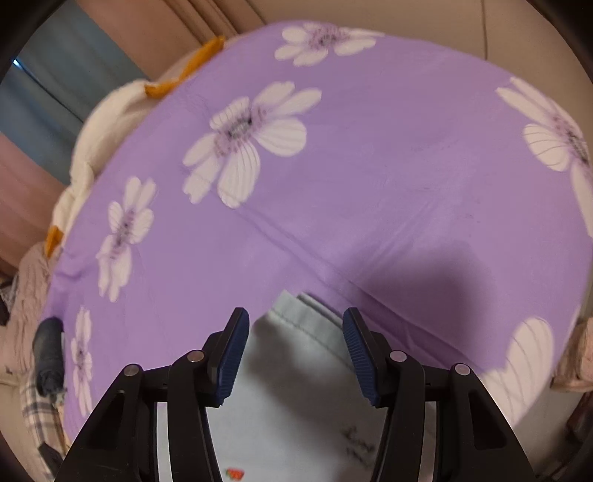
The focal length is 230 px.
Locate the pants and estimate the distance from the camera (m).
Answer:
[296, 371], 0.134 m

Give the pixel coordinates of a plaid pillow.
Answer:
(32, 415)

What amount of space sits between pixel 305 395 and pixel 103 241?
0.53 meters

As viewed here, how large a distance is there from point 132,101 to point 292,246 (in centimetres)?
68.2

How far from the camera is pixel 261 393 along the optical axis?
0.450ft

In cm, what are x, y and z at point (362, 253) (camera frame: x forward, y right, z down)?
(14.8, 4.4, -0.1)

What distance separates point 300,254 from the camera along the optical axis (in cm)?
16.7

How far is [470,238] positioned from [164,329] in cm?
28.0

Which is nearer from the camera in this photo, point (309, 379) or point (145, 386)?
point (145, 386)

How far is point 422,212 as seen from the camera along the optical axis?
139 mm

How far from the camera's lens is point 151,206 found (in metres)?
0.32

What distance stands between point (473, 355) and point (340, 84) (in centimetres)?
32.3

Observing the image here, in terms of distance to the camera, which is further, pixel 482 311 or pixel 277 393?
pixel 277 393

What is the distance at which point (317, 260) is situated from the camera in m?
0.16

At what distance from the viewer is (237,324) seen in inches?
4.04

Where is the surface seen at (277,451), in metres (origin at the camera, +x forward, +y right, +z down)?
(0.115, -0.013, 0.136)

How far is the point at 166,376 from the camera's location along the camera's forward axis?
69 mm

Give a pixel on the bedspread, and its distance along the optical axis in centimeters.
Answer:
(370,185), 16.4 centimeters

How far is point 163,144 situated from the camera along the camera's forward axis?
38.2 cm

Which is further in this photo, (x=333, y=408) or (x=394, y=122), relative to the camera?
(x=394, y=122)
